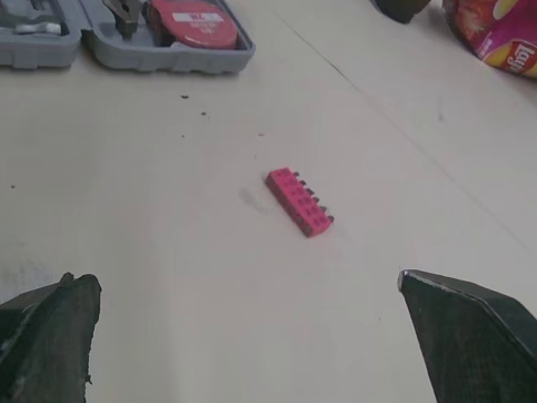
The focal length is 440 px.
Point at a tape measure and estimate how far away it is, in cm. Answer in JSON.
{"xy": [191, 22], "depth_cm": 29.8}
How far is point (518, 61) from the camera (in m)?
0.560
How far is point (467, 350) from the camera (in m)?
0.075
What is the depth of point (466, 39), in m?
0.565
